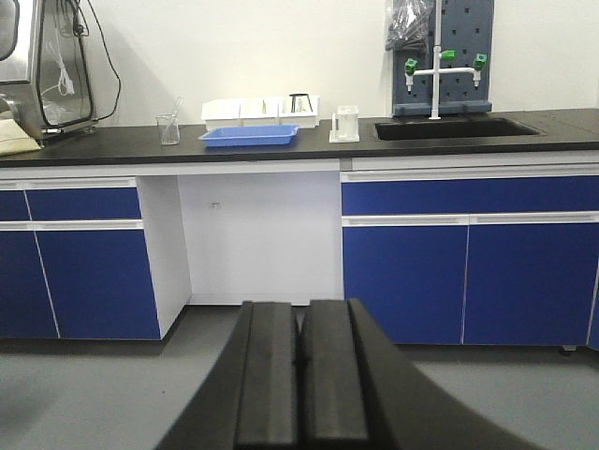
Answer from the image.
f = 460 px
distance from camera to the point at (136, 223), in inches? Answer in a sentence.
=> The distance between the lens and the point at (136, 223) is 61.2 in.
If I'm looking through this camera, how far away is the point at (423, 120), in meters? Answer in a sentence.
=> Along the camera's viewing axis, the point at (423, 120) is 1.874 m out.
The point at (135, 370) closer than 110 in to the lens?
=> yes
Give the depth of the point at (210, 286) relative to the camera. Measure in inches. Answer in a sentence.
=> The point at (210, 286) sits 78.8 in from the camera.
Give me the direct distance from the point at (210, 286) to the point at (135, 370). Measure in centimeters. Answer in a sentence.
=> distance from the point at (210, 286) to the point at (135, 370) is roughly 46.4 cm
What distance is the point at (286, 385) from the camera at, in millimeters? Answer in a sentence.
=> The point at (286, 385) sits 82 mm from the camera.
